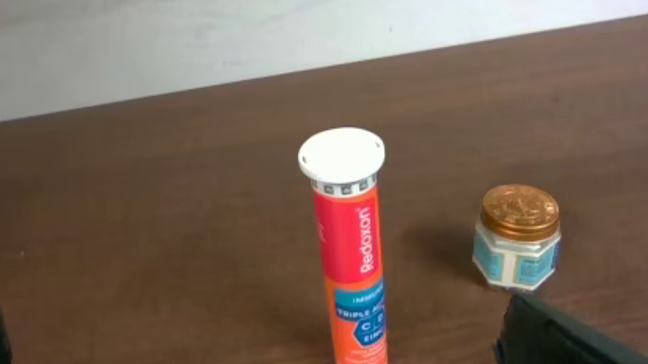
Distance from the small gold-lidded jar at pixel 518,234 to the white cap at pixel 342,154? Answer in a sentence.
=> A straight line from the white cap at pixel 342,154 to the small gold-lidded jar at pixel 518,234 would be 13.6 centimetres long.
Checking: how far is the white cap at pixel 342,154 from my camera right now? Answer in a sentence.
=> From the look of it, the white cap at pixel 342,154 is 20.1 centimetres from the camera.
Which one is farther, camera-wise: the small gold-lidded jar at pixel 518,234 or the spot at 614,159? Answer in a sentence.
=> Ranking the small gold-lidded jar at pixel 518,234 and the spot at 614,159 by depth, the farther comes out as the spot at 614,159.
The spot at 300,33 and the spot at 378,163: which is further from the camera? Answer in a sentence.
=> Ranking the spot at 300,33 and the spot at 378,163 by depth, the farther comes out as the spot at 300,33.
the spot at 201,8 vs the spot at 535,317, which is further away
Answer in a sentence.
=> Between the spot at 201,8 and the spot at 535,317, the one lying at greater depth is the spot at 201,8.
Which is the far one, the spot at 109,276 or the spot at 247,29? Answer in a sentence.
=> Ranking the spot at 109,276 and the spot at 247,29 by depth, the farther comes out as the spot at 247,29.
